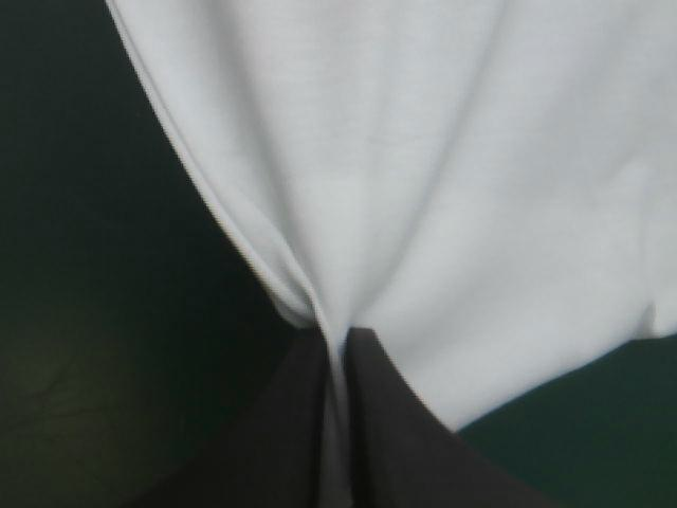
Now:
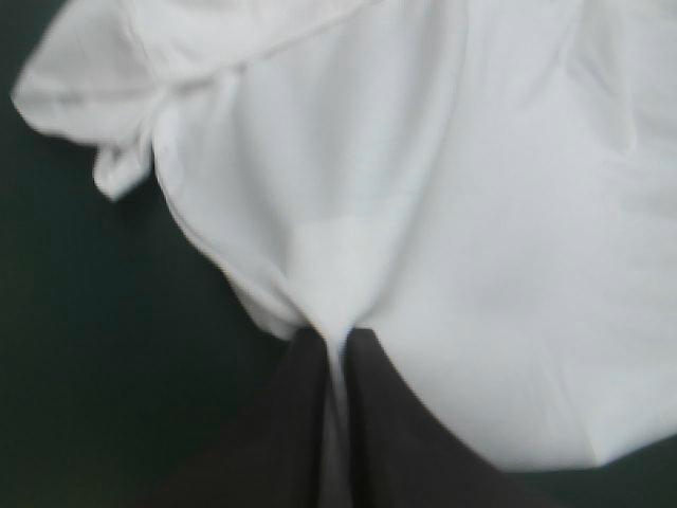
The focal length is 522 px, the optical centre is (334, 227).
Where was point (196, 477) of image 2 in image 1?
on the gripper
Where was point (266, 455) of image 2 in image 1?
on the gripper
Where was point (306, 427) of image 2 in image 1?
on the gripper
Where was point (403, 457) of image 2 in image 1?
on the gripper
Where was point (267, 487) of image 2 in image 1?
on the gripper
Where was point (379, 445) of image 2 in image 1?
on the gripper
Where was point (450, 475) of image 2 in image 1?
on the gripper
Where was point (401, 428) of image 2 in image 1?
on the gripper
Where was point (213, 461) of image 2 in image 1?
on the gripper
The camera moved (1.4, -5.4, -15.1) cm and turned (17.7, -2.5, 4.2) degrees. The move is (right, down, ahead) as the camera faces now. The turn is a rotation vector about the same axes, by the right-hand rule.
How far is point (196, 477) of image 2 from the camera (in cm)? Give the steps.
Match in image 1: it moves with the camera, so can't triangulate
Depth by eye ≈ 6.5 cm
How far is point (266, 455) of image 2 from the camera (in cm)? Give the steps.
Match in image 1: it moves with the camera, so can't triangulate
Depth by eye ≈ 7.0 cm
